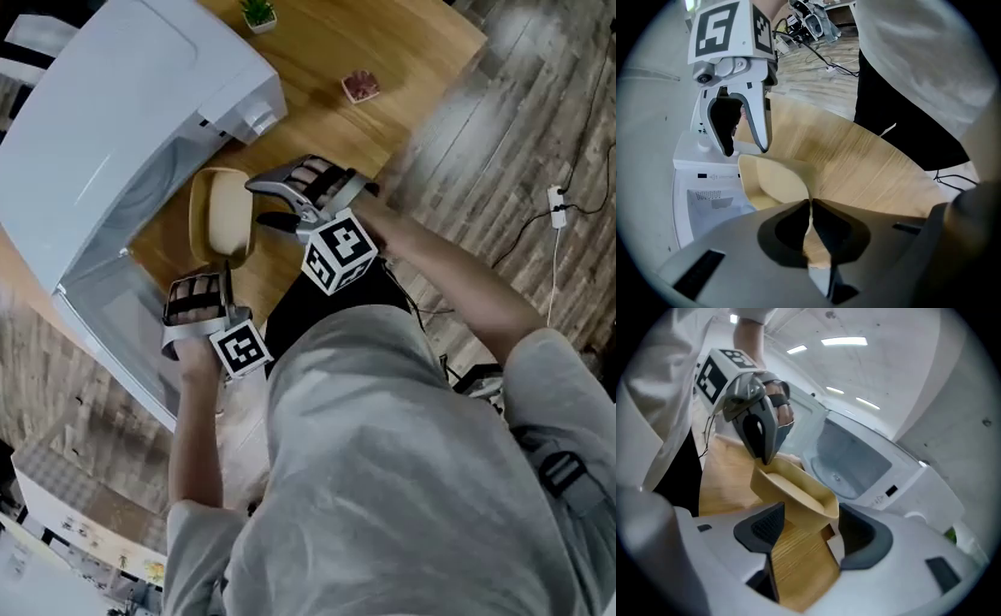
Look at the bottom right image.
**Question:** Which is at less depth: the spot at pixel x=802, y=392 or the spot at pixel x=857, y=471?
**Answer:** the spot at pixel x=802, y=392

**Question:** what depth is the spot at pixel x=859, y=449 at
Use centimeters.
**Answer:** approx. 43.0 cm

**Question:** From the camera's point of view, is the spot at pixel x=884, y=401 more than 200 cm away? Yes or no?
**Answer:** yes

**Question:** Measure how far the spot at pixel x=802, y=392 and the spot at pixel x=744, y=462 are from each other. Use centimeters.
**Answer:** approx. 28.0 cm

**Question:** How far from the camera would you say the spot at pixel x=744, y=462 is, in centimeters?
**Answer:** approx. 23.7 cm

**Question:** I need to know which is nearer the camera, the spot at pixel x=796, y=449 or the spot at pixel x=895, y=450.
**Answer:** the spot at pixel x=895, y=450

